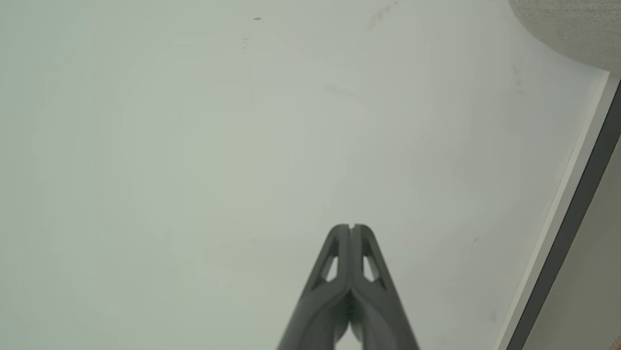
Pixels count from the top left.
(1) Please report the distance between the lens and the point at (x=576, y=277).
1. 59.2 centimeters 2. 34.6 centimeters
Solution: 1
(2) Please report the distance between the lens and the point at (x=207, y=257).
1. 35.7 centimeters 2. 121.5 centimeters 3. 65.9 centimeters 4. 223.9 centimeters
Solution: 3
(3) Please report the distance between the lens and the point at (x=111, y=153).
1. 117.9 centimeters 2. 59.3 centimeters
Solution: 2
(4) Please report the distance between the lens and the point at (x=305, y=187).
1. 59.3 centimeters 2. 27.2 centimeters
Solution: 1
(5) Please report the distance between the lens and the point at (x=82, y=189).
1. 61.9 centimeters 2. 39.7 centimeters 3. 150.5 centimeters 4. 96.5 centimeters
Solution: 1
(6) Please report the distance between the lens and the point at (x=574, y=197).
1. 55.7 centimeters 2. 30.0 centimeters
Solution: 1
